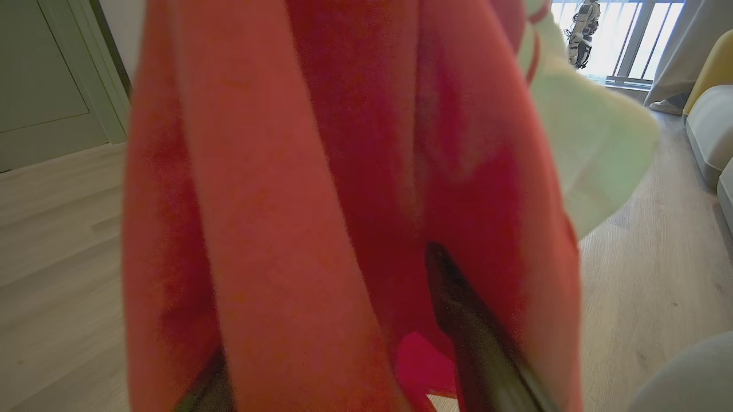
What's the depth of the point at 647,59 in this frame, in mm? 2398 mm.
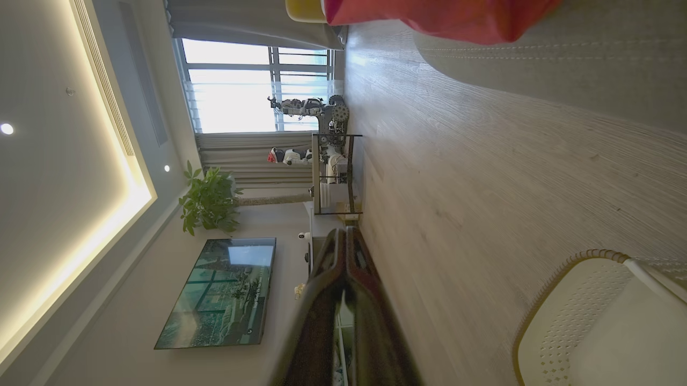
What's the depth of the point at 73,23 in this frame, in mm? 2169 mm.
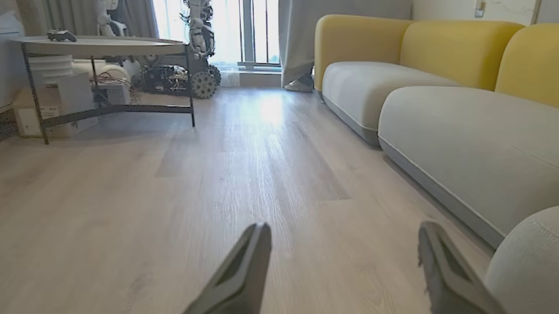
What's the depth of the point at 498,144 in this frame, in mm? 898 mm.
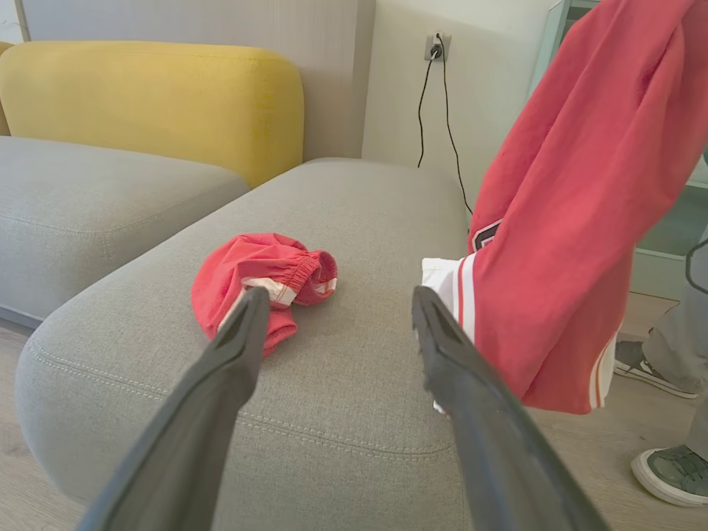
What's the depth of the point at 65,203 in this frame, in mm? 690 mm.
